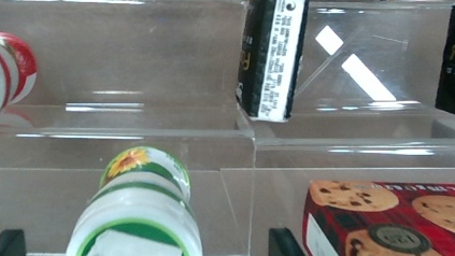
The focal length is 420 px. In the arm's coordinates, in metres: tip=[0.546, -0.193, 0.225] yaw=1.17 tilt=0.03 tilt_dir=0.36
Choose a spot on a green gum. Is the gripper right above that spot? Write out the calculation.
Green gum: pixel (137, 254)
Spot straight below the gripper: (149, 230)
Error right in the image ≈ -0.005 m
Error up in the image ≈ -0.009 m
Image right, in the arm's axes = (cos(yaw), sin(yaw)) = (cos(1.17), sin(1.17)) = (0.390, 0.921)
Image up, in the arm's axes = (-sin(yaw), cos(yaw)) = (-0.921, 0.390)
Move = error right × image right + error up × image up = -0.005 × (0.390, 0.921) + (-0.009) × (-0.921, 0.390) = (0.006, -0.008) m
New position = tip + move = (0.546, -0.193) + (0.006, -0.008) = (0.552, -0.201) m
Distance to move = √(0.006² + (-0.008)²) = 0.010 m
Lined up (within 0.02 m)? 0.010 < 0.02, so yes
